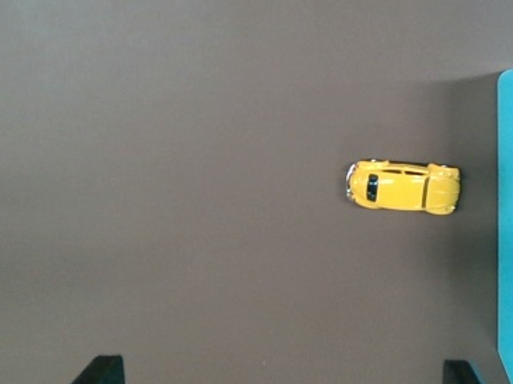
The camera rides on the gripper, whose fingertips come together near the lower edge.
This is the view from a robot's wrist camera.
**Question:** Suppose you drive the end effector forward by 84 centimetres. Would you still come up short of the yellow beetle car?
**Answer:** nope

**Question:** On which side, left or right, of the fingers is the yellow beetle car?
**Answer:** right

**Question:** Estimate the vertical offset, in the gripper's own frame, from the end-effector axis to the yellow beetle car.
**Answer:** 0.9 centimetres up

